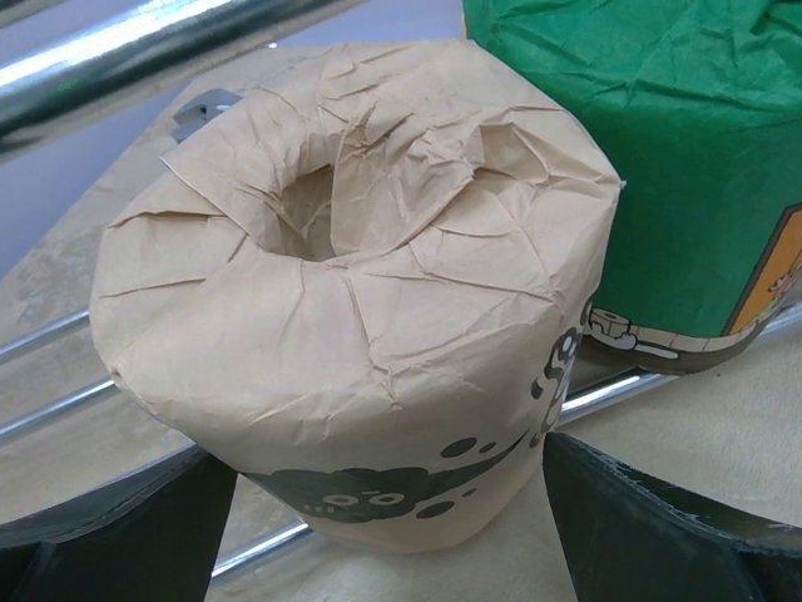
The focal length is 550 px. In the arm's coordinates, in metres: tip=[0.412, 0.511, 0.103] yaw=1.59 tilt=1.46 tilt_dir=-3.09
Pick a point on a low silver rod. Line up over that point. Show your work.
Low silver rod: pixel (167, 40)
Spot straight below the gripper: (388, 442)
Error right in the picture ≈ 0.005 m (measured in the arm's xy plane; from this camera angle, the point appears left of the landing spot)
Error up in the picture ≈ -0.003 m
Picture right, in the arm's axes = (cos(yaw), sin(yaw)) = (cos(1.59), sin(1.59)) = (-0.019, 1.000)
Picture up, in the arm's axes = (-sin(yaw), cos(yaw)) = (-1.000, -0.019)
Move = error right * picture right + error up * picture up = 0.005 * (-0.019, 1.000) + (-0.003) * (-1.000, -0.019) = (0.003, 0.005) m
Target = tip + move = (0.412, 0.511) + (0.003, 0.005) = (0.415, 0.516) m
Distance to move = sqrt(0.003^2 + 0.005^2) = 0.006 m
Lined up already (within 0.02 m)? 0.006 < 0.02, so yes
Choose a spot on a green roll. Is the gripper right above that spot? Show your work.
Green roll: pixel (736, 97)
Spot straight below the gripper: (388, 442)
Error right in the picture ≈ 0.089 m
Error up in the picture ≈ 0.029 m
Picture right, in the arm's axes = (cos(yaw), sin(yaw)) = (cos(1.59), sin(1.59)) = (-0.019, 1.000)
Picture up, in the arm's axes = (-sin(yaw), cos(yaw)) = (-1.000, -0.019)
Move = error right * picture right + error up * picture up = 0.089 * (-0.019, 1.000) + 0.029 * (-1.000, -0.019) = (-0.031, 0.088) m
Target = tip + move = (0.412, 0.511) + (-0.031, 0.088) = (0.381, 0.599) m
Distance to move = sqrt((-0.031)^2 + 0.088^2) = 0.093 m
Lined up (within 0.02 m)? 0.093 >= 0.02, so no
